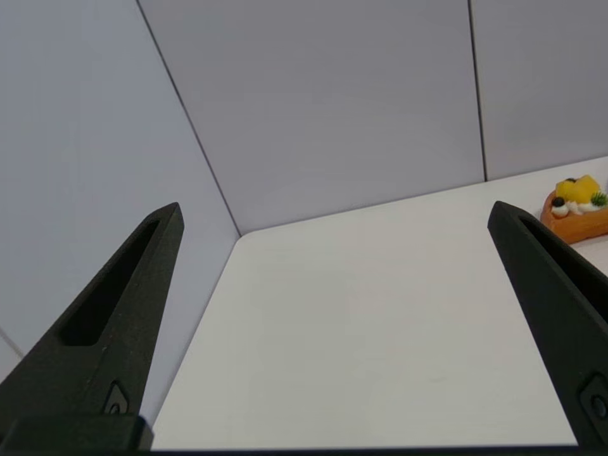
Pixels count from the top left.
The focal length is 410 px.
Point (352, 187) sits 63.6cm from the camera.
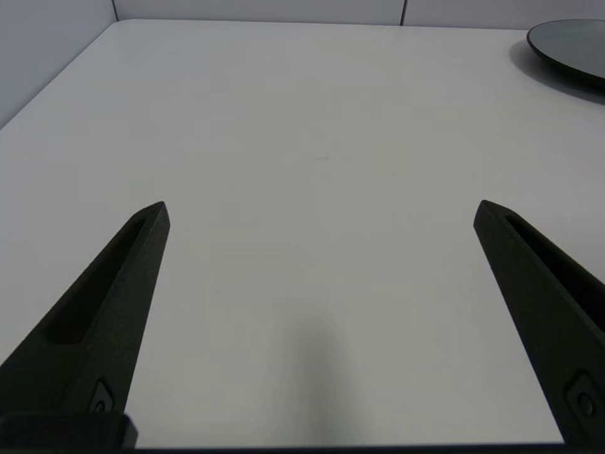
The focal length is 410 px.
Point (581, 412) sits 7.6cm from the camera.
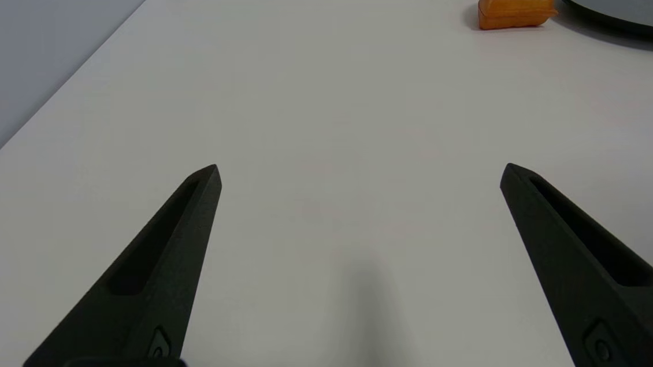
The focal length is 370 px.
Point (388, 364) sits 16.7cm from the camera.
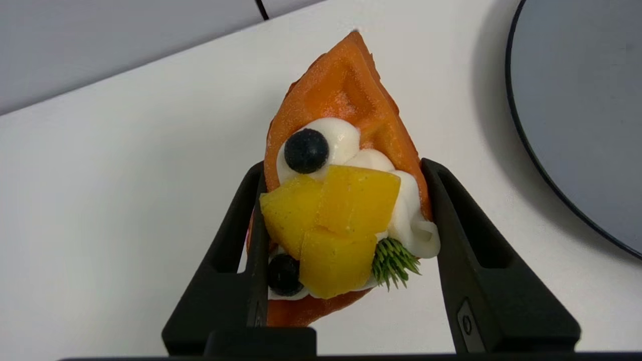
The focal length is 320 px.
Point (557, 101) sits 19.6cm from the camera.
